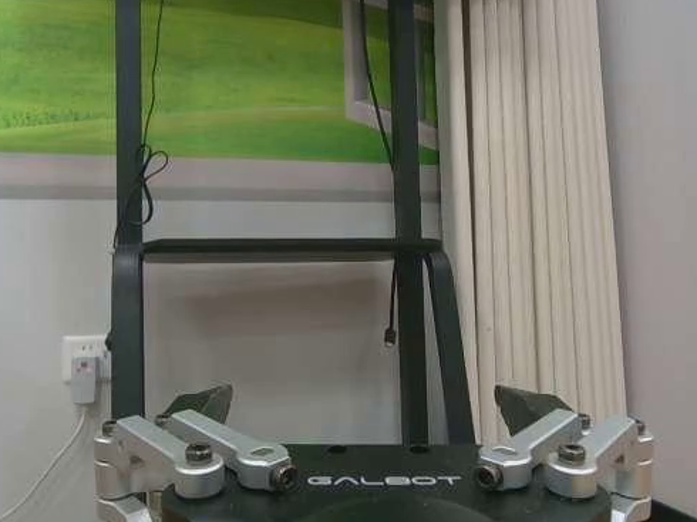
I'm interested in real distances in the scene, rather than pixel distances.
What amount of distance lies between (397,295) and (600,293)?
433 millimetres

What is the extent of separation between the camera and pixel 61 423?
0.988 m

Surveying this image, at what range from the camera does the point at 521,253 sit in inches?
43.95

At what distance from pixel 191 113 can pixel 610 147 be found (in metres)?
0.889

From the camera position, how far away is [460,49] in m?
1.118

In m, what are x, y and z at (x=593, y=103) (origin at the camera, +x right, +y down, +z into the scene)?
(0.519, -0.335, 1.183)

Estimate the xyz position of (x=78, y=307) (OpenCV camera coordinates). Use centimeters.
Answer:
(-49.6, 8.7, 100.7)

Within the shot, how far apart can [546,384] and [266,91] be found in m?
0.821

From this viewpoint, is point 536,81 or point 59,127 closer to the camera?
point 59,127

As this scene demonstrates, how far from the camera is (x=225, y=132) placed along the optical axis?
1.100 m

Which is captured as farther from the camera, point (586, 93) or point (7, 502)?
point (586, 93)

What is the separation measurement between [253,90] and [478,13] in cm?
47.9

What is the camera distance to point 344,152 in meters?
1.172

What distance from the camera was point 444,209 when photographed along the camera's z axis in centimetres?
116.2

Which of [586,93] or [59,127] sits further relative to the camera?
[586,93]

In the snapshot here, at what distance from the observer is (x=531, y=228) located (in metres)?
1.133

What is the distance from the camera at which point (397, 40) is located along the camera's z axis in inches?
43.20

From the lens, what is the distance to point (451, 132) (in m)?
1.115

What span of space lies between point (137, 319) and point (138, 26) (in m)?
0.503

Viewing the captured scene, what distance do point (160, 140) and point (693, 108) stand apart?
1.006 meters

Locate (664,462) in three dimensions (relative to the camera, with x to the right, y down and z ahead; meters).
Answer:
(0.628, 0.402, 1.098)
